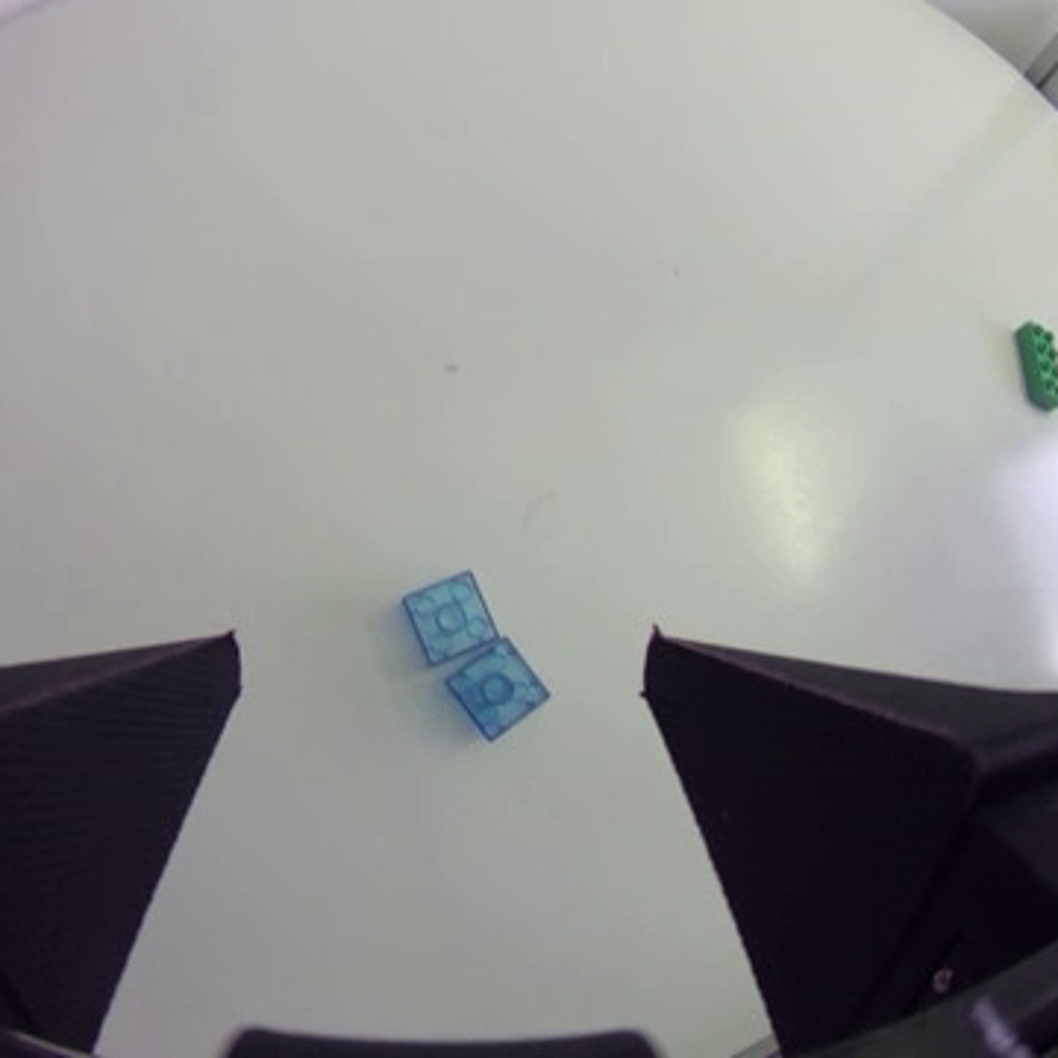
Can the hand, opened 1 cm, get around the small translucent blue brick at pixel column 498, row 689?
No
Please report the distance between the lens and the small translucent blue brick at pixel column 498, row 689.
25.8 cm
